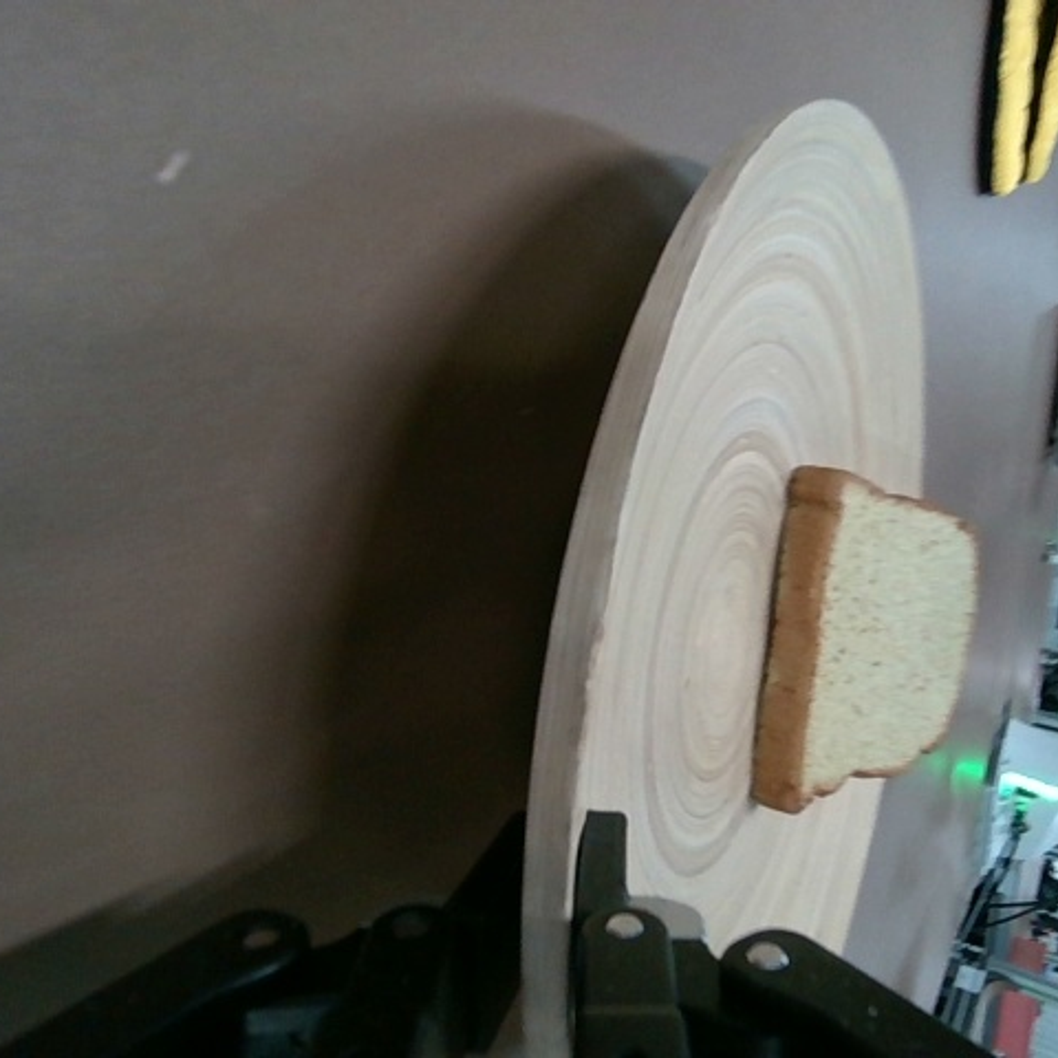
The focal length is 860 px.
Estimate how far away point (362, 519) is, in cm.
15.0
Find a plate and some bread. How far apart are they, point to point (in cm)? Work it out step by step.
Plate: at (781, 331), depth ≈ 22.5 cm
Bread: at (867, 640), depth ≈ 28.1 cm
Offset across the image ≈ 9.6 cm
Depth offset = 28.1 − 22.5 = 5.6 cm
Straight-line distance = √(offset across the image² + depth offset²) = √(9.6² + 5.6²) = 11.1 cm
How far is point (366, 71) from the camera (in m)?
0.137
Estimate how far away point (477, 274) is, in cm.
16.7
